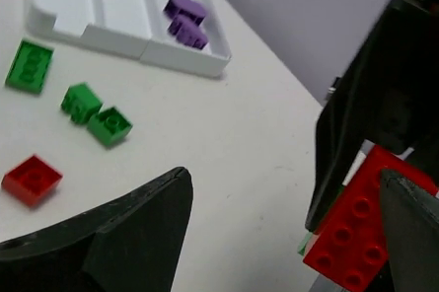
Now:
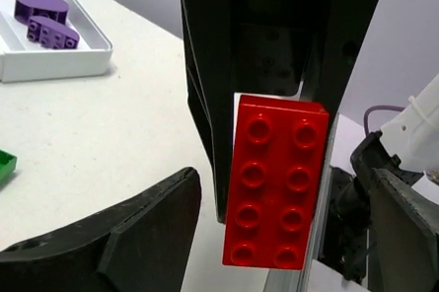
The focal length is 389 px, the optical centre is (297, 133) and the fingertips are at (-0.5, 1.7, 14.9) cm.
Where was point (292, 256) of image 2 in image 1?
[358, 282]
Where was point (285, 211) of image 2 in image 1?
[370, 246]
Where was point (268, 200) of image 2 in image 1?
[362, 232]
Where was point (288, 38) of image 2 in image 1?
[412, 109]
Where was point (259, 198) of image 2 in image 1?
[356, 227]
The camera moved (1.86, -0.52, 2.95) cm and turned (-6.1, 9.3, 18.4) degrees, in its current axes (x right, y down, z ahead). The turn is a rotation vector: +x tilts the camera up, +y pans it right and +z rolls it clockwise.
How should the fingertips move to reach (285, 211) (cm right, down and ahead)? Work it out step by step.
Same point in image 1: (370, 246)
Lens distortion: small
With the camera's turn undone = (370, 246) rotated by (6.1, -9.3, -18.4) degrees = (330, 183)
Shift in x = 330 - 285 = 45 px
Pixels from centre = 330 - 297 = 33 px
Depth = (focal length * move right - pixels from centre * move ahead) / shift = (389 * 1.86 - 33 * 2.95) / 45 = (723.54 - 97.35) / 45 = 626.19 / 45 = 13.9 cm
Right of the camera = (x - centre x) * depth / focal length = (285 - 297) * 13.9 / 389 = -0.4 cm
Down from the camera = (y - centre y) * depth / focal length = (211 - 133) * 13.9 / 389 = 2.8 cm
From the fingertips = (right, down, depth) - fingertips = (-0.4, 2.8, 13.9) - (-0.5, 1.7, 14.9) = (0.1, 1.1, -1.0) cm
Between the fingers? yes
